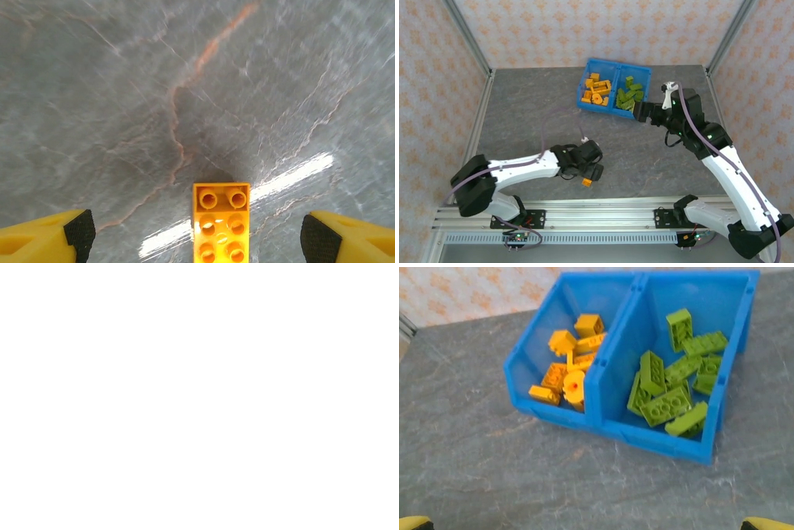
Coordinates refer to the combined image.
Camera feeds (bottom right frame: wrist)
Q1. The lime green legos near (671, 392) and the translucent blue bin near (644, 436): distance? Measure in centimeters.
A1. 7.8

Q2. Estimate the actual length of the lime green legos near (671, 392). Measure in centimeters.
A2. 6.5

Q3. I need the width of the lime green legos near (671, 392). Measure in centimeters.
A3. 3.4

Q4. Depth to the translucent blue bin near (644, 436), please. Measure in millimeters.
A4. 382

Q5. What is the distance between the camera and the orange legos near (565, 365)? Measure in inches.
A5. 20.4

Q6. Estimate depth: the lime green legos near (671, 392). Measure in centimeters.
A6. 41.2

